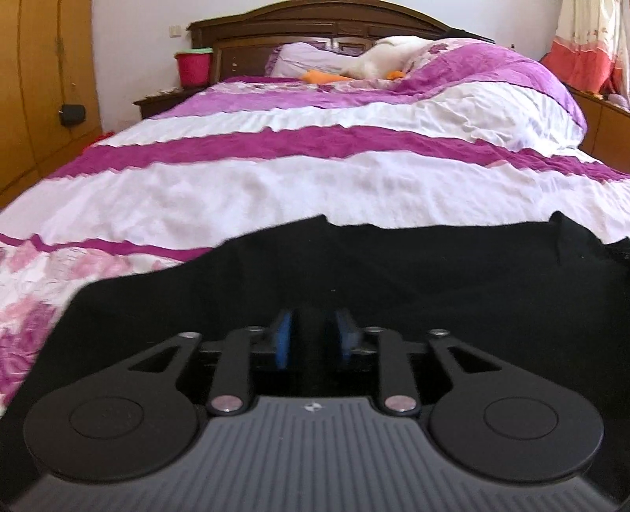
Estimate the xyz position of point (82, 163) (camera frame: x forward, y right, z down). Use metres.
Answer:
(0.481, -0.511, -0.185)

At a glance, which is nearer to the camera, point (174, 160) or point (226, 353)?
point (226, 353)

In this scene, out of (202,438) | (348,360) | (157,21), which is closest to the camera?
(202,438)

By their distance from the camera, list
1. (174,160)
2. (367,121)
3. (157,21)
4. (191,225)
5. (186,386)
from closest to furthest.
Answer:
1. (186,386)
2. (191,225)
3. (174,160)
4. (367,121)
5. (157,21)

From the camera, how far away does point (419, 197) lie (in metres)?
0.28

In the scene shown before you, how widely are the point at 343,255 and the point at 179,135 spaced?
0.55 m

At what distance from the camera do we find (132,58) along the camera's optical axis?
1.57 m

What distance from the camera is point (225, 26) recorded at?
1.48m

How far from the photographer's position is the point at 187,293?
0.539 ft

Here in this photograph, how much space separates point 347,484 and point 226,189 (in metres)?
0.29

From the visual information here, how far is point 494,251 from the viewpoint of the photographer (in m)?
0.21

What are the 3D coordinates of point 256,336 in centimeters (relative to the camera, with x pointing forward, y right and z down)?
(9.5, -1.9, 3.0)

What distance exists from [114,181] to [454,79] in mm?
1072

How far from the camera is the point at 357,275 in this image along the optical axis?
7.51 inches

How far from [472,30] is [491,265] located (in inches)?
89.05

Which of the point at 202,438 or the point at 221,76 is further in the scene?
the point at 221,76

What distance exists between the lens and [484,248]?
8.38 inches

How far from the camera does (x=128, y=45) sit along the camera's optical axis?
149.6cm

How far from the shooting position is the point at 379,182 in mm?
300

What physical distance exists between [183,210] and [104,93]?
8.052ft

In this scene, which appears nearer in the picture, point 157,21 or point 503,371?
point 503,371

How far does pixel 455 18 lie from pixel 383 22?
559 millimetres

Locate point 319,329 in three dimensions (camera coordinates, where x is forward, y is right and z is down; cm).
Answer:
(14.2, 0.3, 4.1)
